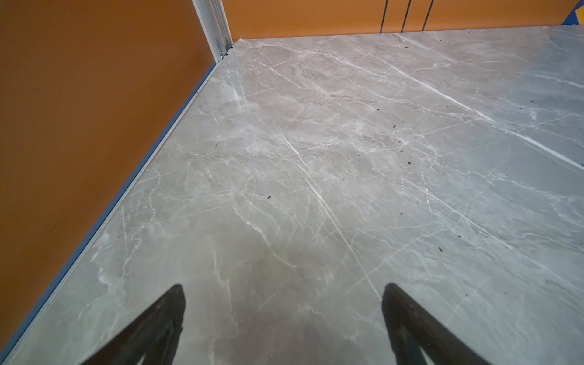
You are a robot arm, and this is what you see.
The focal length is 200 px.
Input: How far off is the table at (x=316, y=158) from whoever took this picture? Reply in plain English.
Output: The camera is 9.1 inches from the table at (x=316, y=158).
Input: How far apart, point to point, are the table at (x=316, y=158) and the point at (x=467, y=153)? Reply in plain English.
Output: Close to 6.0 inches.
Input: Depth of the point at (x=340, y=250) from the viewer? Reply in plain English.
Output: Somewhere near 6.8 inches.
Input: What's the straight distance from the point at (x=157, y=113) over to the point at (x=340, y=250)? Reply in plain English.
Output: ~13.8 inches
Input: Of the orange wall at (x=316, y=16) and the point at (x=151, y=126), which has the smaller depth? Reply in plain English.
Output: Going with the point at (x=151, y=126).
Input: Which of the point at (x=366, y=133) and the point at (x=236, y=124) is at the front, depth-wise? Reply in plain English.
Output: The point at (x=366, y=133), by the look of it.
Input: Need depth of the point at (x=157, y=113) from the camera. Reply in plain English.
Output: It's 13.4 inches away.
